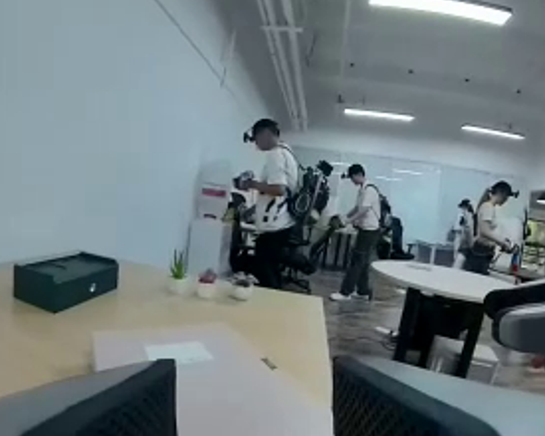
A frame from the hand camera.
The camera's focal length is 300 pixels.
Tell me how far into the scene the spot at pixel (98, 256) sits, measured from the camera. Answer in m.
0.75

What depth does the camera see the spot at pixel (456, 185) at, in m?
5.09

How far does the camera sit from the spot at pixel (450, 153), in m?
5.09

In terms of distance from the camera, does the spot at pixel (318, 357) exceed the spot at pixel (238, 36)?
nope

